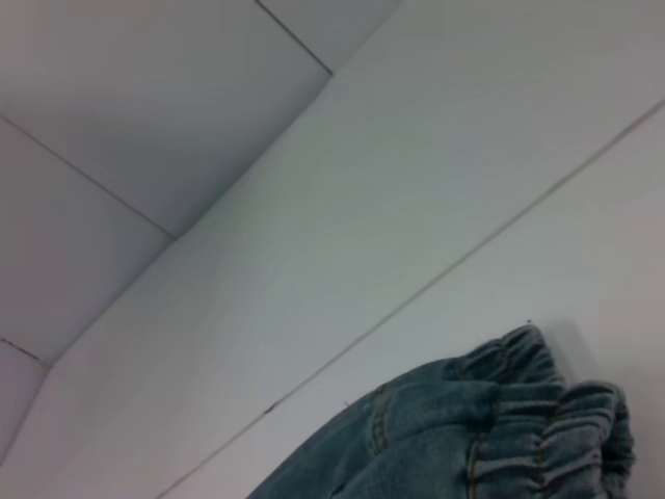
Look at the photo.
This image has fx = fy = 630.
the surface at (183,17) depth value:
86.4 cm
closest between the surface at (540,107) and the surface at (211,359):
The surface at (540,107)
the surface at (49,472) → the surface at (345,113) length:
59.0 cm
